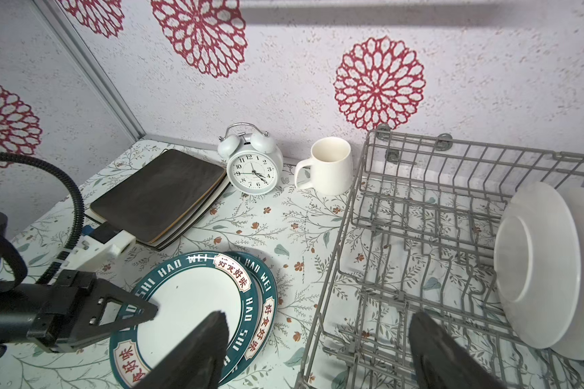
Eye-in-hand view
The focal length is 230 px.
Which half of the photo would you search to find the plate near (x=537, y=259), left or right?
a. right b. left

a.

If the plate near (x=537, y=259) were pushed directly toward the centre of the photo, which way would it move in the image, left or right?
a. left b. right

a.

